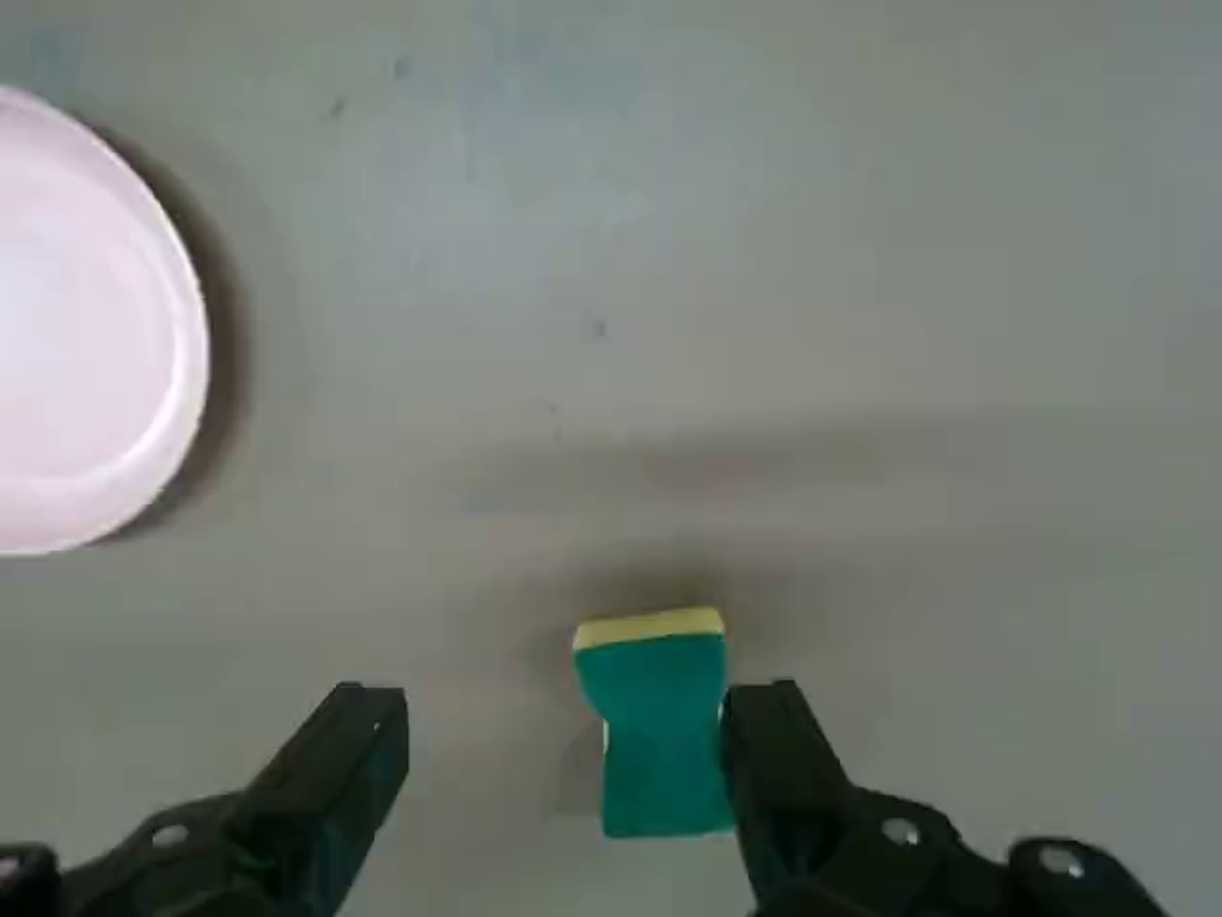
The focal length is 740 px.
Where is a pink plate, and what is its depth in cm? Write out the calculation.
Pixel: (104, 329)
Edges: (104, 144), (104, 533)
Apparent span = 533 − 144 = 389 px
Physical span ≈ 16.7 cm
Distance = focal length × physical span / apparent span = 740 × 16.7 / 389 = 31.8 cm
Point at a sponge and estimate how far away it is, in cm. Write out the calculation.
Pixel: (652, 669)
Edges: (646, 615), (671, 835)
Apparent span = √((671 − 646)² + (835 − 615)²) = 221 px
Physical span ≈ 10.2 cm
Distance = focal length × physical span / apparent span = 740 × 10.2 / 221 = 34.2 cm
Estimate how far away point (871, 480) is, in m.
0.337
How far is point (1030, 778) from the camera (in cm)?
36.5
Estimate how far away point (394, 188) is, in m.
0.317
